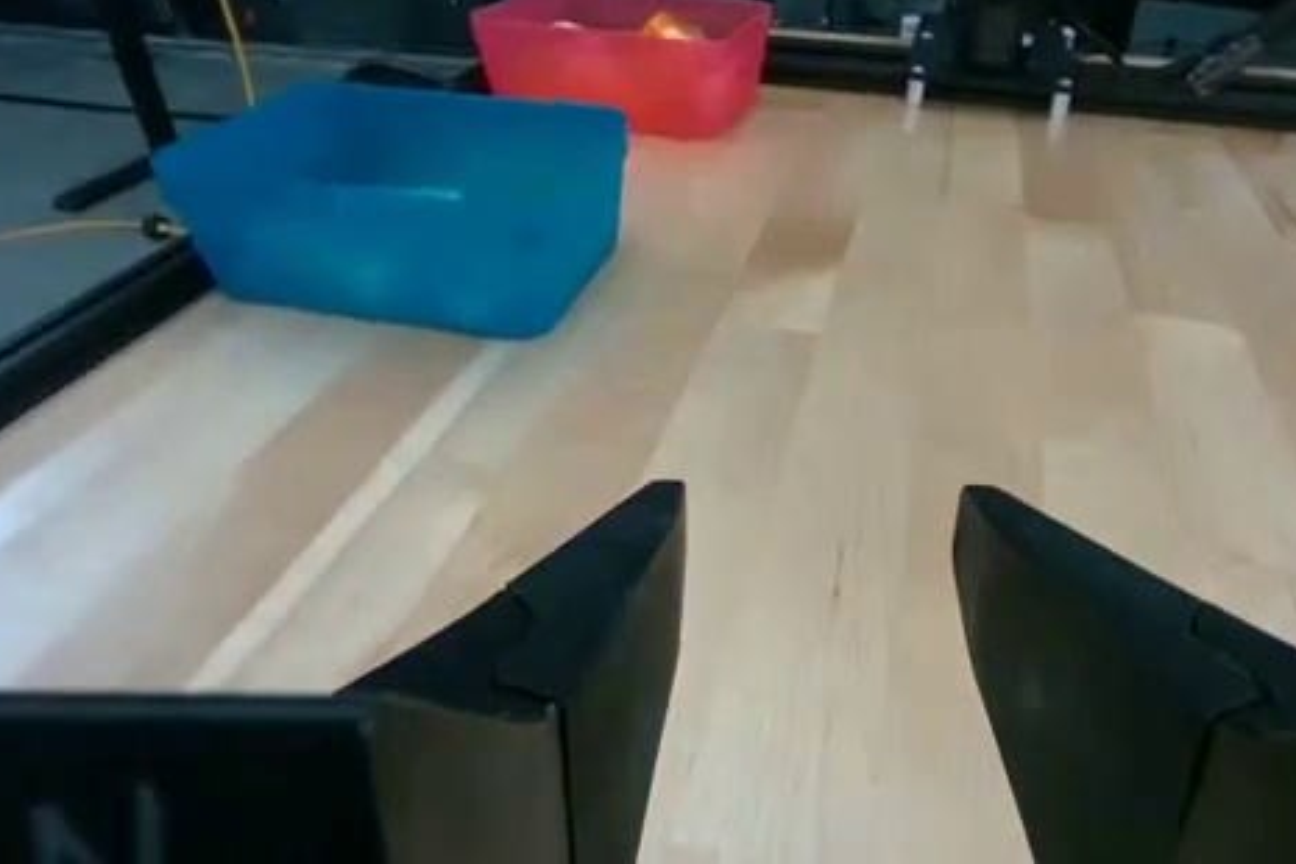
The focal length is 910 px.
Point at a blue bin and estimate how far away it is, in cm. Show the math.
Pixel: (383, 204)
Edges: (161, 183), (618, 229)
Apparent span = √((618 − 161)² + (229 − 183)²) = 459 px
True span ≈ 19.9 cm
Depth = focal length × true span ÷ apparent span = 910 × 19.9 ÷ 459 = 39.5 cm
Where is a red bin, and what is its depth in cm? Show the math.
Pixel: (561, 43)
Edges: (477, 47), (758, 72)
Apparent span = √((758 − 477)² + (72 − 47)²) = 282 px
True span ≈ 19.7 cm
Depth = focal length × true span ÷ apparent span = 910 × 19.7 ÷ 282 = 63.6 cm
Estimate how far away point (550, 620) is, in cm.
7.1
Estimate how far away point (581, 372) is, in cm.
38.0
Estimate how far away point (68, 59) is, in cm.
380.4
